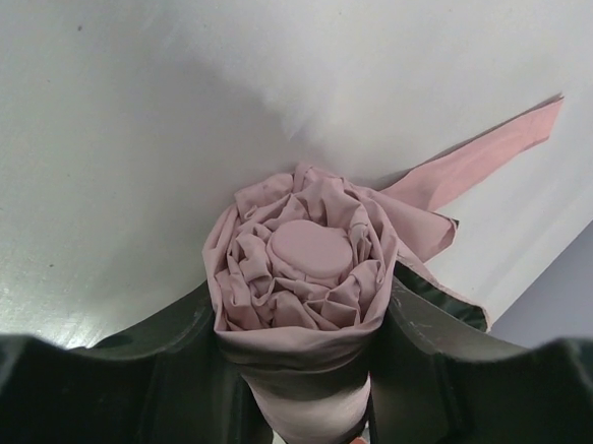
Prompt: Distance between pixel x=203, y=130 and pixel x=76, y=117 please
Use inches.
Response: 1.3 in

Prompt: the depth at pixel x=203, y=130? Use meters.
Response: Looks like 0.115 m.

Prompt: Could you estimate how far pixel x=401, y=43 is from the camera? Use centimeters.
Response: 13.8 cm.

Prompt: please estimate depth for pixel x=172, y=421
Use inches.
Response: The depth is 2.7 in.

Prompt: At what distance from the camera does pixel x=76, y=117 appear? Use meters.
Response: I'd say 0.093 m.

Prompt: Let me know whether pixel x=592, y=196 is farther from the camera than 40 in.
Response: Nope.

